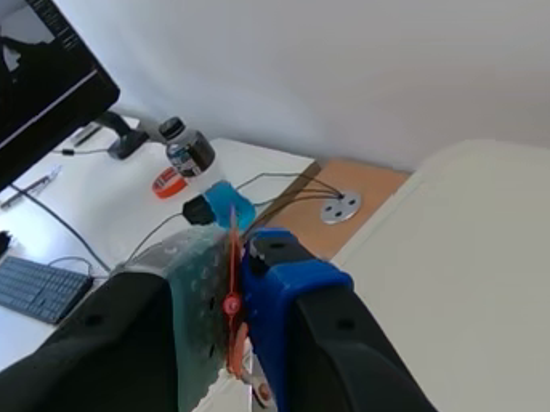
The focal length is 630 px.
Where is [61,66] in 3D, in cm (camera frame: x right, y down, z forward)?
(-45.2, -29.5, 136.5)

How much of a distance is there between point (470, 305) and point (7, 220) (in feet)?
5.000

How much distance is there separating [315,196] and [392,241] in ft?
1.727

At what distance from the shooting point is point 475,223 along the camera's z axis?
1.688 feet

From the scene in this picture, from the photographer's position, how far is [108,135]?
6.021 ft

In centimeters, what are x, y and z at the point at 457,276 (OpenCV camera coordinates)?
(14.3, 5.5, 48.3)

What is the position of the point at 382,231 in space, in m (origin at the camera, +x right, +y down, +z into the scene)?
(0.097, 0.024, 0.565)

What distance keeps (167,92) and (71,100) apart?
0.745ft

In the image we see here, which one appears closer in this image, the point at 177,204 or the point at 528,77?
the point at 528,77

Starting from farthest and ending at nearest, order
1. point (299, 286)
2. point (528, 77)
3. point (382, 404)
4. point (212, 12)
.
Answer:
point (212, 12) → point (528, 77) → point (299, 286) → point (382, 404)

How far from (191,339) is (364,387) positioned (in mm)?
44

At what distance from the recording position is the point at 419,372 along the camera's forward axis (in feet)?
1.429

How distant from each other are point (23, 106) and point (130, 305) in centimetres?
136.8

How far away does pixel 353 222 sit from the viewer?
96.3 cm

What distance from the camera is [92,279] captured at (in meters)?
1.221

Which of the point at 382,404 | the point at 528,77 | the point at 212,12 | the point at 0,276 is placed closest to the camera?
the point at 382,404

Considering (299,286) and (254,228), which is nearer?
(299,286)

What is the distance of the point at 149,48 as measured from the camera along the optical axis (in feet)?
4.625

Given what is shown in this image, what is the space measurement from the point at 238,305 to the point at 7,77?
1341 mm

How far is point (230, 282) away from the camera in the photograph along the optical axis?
12.6cm

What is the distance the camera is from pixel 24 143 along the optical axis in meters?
1.366

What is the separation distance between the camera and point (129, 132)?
5.484ft

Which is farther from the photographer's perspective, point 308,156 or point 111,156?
point 111,156
